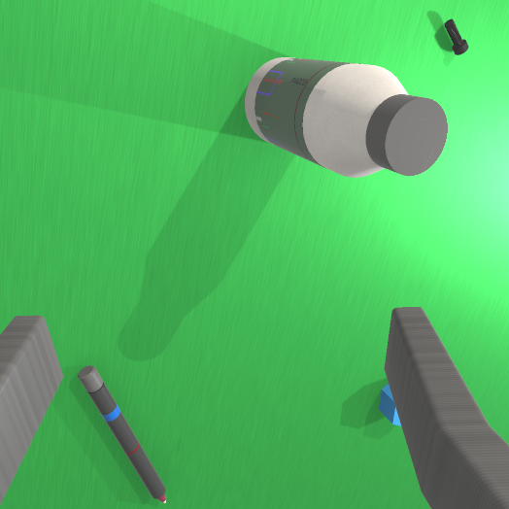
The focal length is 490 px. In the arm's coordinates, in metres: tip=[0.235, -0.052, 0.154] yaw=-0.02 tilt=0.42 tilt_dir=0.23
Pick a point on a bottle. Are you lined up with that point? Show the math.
Bottle: at (345, 117)
Spot straight below the gripper: (100, 150)
Error right in the picture ~ 0.090 m
Error up in the picture ~ 0.022 m
Picture right, in the arm's axes = (cos(yaw), sin(yaw)) = (cos(-0.02), sin(-0.02)) = (1.000, -0.020)
Picture up, in the arm's axes = (-sin(yaw), cos(yaw)) = (0.020, 1.000)
Move = error right * picture right + error up * picture up = 0.090 * (1.000, -0.020) + 0.022 * (0.020, 1.000) = (0.090, 0.020) m
New position = tip + move = (0.235, -0.052) + (0.090, 0.020) = (0.325, -0.032) m
Distance to move = sqrt(0.090**2 + 0.020**2) = 0.092 m
Lined up (within 0.02 m)? 0.092 >= 0.02, so no
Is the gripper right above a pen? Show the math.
Pen: at (121, 431)
Spot straight below the gripper: (100, 150)
Error right in the picture ~ -0.016 m, ignoring height (the point only appears right of the landing spot because of the viewpoint)
Error up in the picture ~ -0.178 m
Picture right, in the arm's axes = (cos(yaw), sin(yaw)) = (cos(-0.02), sin(-0.02)) = (1.000, -0.020)
Picture up, in the arm's axes = (-sin(yaw), cos(yaw)) = (0.020, 1.000)
Move = error right * picture right + error up * picture up = -0.016 * (1.000, -0.020) + (-0.178) * (0.020, 1.000) = (-0.020, -0.178) m
New position = tip + move = (0.235, -0.052) + (-0.020, -0.178) = (0.215, -0.230) m
Distance to move = sqrt((-0.020)**2 + (-0.178)**2) = 0.179 m
Lined up (within 0.02 m)? 0.179 >= 0.02, so no
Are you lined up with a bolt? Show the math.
Bolt: at (456, 38)
Spot straight below the gripper: (100, 150)
Error right in the picture ~ 0.226 m
Error up in the picture ~ 0.048 m
Picture right, in the arm's axes = (cos(yaw), sin(yaw)) = (cos(-0.02), sin(-0.02)) = (1.000, -0.020)
Picture up, in the arm's axes = (-sin(yaw), cos(yaw)) = (0.020, 1.000)
Move = error right * picture right + error up * picture up = 0.226 * (1.000, -0.020) + 0.048 * (0.020, 1.000) = (0.227, 0.043) m
New position = tip + move = (0.235, -0.052) + (0.227, 0.043) = (0.462, -0.009) m
Distance to move = sqrt(0.227**2 + 0.043**2) = 0.231 m
Lined up (within 0.02 m)? 0.231 >= 0.02, so no
